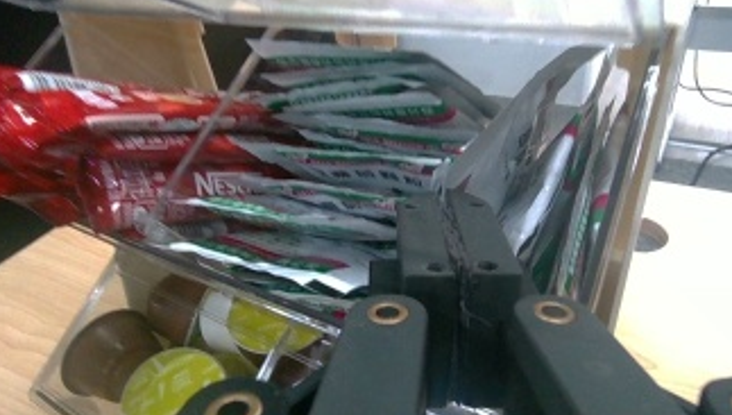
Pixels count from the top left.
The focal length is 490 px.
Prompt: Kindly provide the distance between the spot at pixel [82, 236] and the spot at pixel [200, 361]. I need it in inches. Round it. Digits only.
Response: 14

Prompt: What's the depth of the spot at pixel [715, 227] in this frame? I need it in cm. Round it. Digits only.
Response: 40

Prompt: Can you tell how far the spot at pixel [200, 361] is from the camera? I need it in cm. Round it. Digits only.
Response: 25

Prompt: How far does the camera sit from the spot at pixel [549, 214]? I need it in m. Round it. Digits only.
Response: 0.13

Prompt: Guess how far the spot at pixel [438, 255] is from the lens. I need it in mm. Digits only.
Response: 84

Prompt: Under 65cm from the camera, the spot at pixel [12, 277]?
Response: yep

